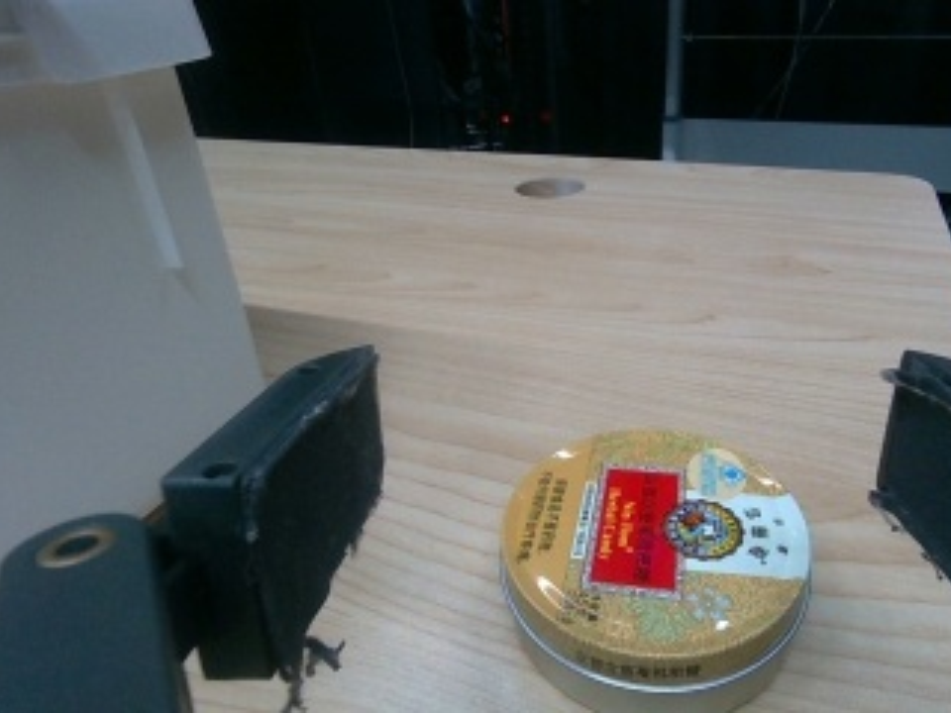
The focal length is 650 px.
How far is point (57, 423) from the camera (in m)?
0.162
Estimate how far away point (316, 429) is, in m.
0.077
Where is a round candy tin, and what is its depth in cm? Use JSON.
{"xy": [658, 554], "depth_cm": 14.2}
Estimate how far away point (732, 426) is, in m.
0.220
